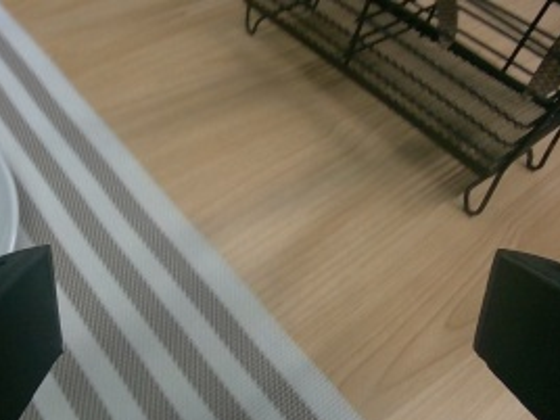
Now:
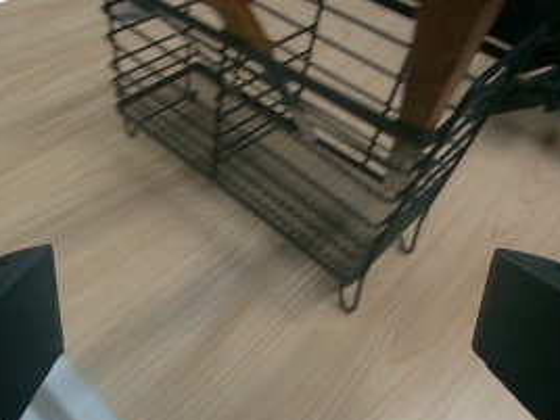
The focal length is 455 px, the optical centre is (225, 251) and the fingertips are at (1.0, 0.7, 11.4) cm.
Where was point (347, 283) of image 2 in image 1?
[481, 179]
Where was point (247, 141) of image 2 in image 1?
[390, 39]
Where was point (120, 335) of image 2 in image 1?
[242, 207]
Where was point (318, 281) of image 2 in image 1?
[440, 184]
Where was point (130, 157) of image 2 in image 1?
[249, 52]
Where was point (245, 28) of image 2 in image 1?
out of view
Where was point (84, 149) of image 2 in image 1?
[203, 40]
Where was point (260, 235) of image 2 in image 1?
[382, 135]
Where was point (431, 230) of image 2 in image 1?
out of view
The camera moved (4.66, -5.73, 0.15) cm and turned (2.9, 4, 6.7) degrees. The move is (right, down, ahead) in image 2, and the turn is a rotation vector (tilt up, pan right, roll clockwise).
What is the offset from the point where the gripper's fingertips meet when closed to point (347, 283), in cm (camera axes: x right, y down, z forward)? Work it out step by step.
Same point in image 1: (481, 179)
Lens distortion: small
With the camera's turn undone = (481, 179) rotated by (-2.9, -4, -6.7) degrees = (431, 178)
Parallax in y = 178 − 283 = -105 px
Pixels from centre = 178 − 251 = -73 px
Depth = (focal length × move down − pixels from centre × move ahead) ÷ parallax = (455 × (-5.73) − (-73) × 0.15) ÷ (-105) = (-2607.15 − (-10.95)) ÷ (-105) = -2596.2 ÷ (-105) = 24.7 cm
Right of the camera = (x − centre x) × depth ÷ focal length = (347 − 225) × 24.7 ÷ 455 = 6.6 cm
Down from the camera = (y − centre y) × depth ÷ focal length = (283 − 251) × 24.7 ÷ 455 = 1.7 cm
From the fingertips = (right, down, depth) − fingertips = (6.6, 1.7, 24.7) − (1.0, 0.7, 11.4) = (5.6, 1.0, 13.3) cm
Would the fingertips close on that exact spot? no
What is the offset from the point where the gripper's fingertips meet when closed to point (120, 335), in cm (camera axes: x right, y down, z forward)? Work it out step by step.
Same point in image 1: (242, 207)
Lens distortion: small
With the camera's turn undone = (242, 207) rotated by (-2.9, -4, -6.7) degrees = (206, 230)
Parallax in y = 230 − 335 = -105 px
Pixels from centre = 230 − 251 = -21 px
Depth = (focal length × move down − pixels from centre × move ahead) ÷ parallax = (455 × (-5.73) − (-21) × 0.15) ÷ (-105) = (-2607.15 − (-3.15)) ÷ (-105) = -2604 ÷ (-105) = 24.8 cm
Right of the camera = (x − centre x) × depth ÷ focal length = (120 − 225) × 24.8 ÷ 455 = -5.7 cm
Down from the camera = (y − centre y) × depth ÷ focal length = (335 − 251) × 24.8 ÷ 455 = 4.6 cm
From the fingertips = (right, down, depth) − fingertips = (-5.7, 4.6, 24.8) − (1.0, 0.7, 11.4) = (-6.7, 3.9, 13.4) cm
Would the fingertips close on that exact spot? no
